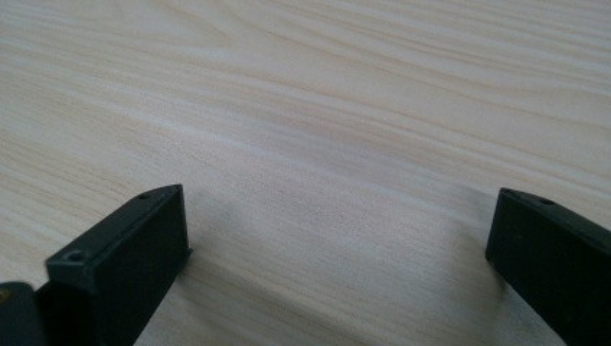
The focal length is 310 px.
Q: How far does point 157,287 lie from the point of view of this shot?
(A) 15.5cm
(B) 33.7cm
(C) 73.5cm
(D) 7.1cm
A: D
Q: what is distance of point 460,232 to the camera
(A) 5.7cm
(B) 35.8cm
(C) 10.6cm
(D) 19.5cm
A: C
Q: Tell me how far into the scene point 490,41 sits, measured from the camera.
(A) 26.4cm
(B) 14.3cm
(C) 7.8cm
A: B
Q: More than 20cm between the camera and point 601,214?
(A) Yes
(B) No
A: B
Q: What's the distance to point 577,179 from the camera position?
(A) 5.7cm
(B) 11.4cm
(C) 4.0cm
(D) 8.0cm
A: B
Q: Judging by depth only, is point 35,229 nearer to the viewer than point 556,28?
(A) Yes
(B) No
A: A
